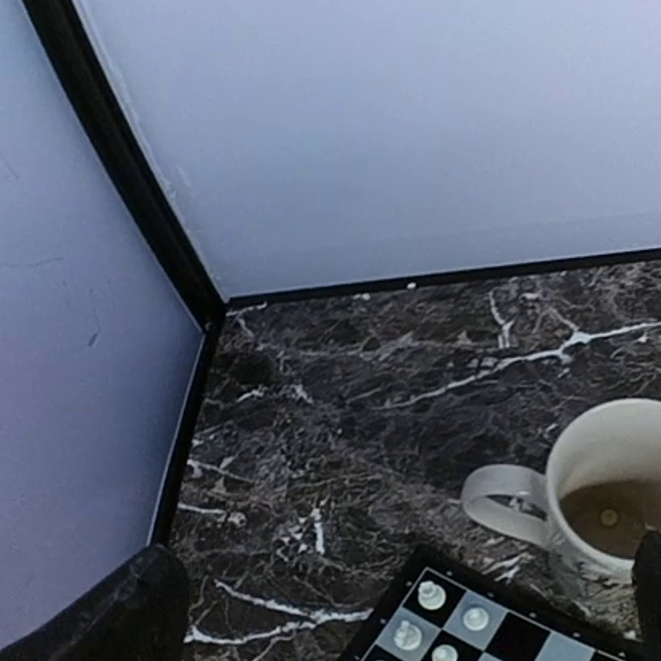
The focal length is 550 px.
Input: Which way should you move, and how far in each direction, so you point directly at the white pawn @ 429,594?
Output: 0.016m to the right, 0.220m down
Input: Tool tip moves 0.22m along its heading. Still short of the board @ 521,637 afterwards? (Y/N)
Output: N
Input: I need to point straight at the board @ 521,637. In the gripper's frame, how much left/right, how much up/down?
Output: 0.074m to the right, 0.236m down
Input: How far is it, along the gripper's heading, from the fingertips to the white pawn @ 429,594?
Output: 0.146m
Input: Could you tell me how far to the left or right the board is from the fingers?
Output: 0.074m to the right
